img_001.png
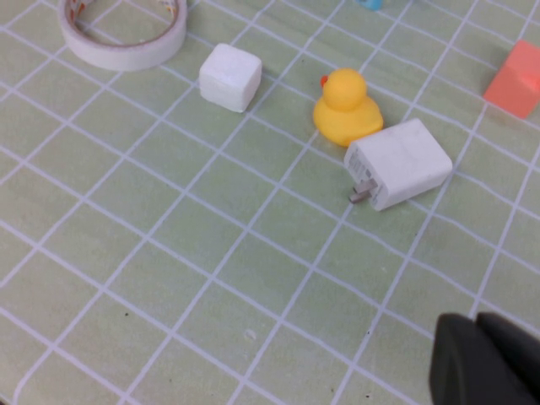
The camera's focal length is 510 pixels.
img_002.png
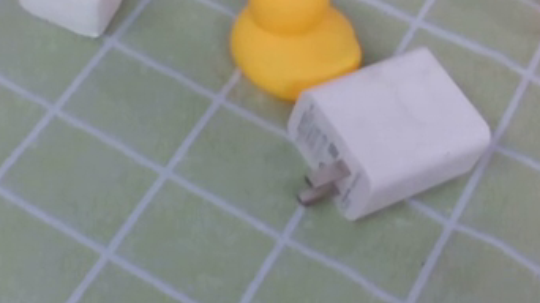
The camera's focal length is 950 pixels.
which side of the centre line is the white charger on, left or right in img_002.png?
right
